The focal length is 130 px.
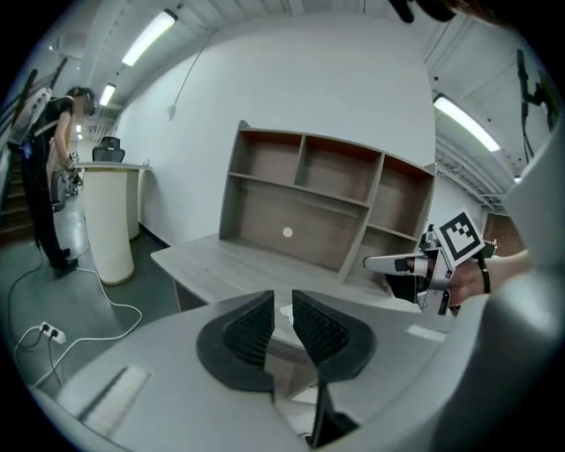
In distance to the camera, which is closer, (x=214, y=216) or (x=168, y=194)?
(x=214, y=216)

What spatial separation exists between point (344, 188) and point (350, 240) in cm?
23.8

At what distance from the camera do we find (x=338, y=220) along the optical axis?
0.590m

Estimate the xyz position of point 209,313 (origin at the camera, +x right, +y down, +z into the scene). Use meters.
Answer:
(-0.042, 0.052, 0.064)

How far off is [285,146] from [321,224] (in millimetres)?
422

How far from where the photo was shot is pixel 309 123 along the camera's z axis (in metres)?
0.560

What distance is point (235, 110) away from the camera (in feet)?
2.158

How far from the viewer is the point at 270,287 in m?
0.410

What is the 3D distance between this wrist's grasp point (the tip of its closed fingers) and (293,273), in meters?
0.439

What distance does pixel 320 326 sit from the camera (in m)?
0.070

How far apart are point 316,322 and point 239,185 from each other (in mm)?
701

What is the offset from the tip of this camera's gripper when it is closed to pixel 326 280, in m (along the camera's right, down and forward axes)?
(0.181, 0.178, 0.409)

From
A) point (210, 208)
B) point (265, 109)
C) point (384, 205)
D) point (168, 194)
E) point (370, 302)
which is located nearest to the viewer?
point (370, 302)

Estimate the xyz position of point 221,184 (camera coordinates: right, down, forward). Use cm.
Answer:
(-37.0, -24.9, 76.1)

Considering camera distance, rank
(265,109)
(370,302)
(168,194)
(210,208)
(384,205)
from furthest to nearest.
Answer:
(168,194)
(210,208)
(265,109)
(384,205)
(370,302)

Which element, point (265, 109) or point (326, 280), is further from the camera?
point (265, 109)

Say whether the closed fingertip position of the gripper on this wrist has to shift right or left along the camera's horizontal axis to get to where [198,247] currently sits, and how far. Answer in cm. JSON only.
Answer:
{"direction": "left", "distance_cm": 37.0}

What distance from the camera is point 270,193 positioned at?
26.01 inches

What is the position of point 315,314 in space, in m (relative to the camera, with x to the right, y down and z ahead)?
(0.022, 0.058, 0.075)

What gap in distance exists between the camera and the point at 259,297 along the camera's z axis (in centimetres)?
9.5

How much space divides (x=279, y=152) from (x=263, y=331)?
2.276 feet

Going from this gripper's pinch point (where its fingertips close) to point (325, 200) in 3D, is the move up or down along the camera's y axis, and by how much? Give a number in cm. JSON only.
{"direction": "up", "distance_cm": 16.5}

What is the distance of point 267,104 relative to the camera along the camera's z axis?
600mm

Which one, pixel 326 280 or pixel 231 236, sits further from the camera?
pixel 231 236

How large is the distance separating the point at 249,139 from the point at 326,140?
388 mm

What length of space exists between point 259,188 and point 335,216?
0.403 meters

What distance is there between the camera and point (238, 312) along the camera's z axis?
0.221 ft
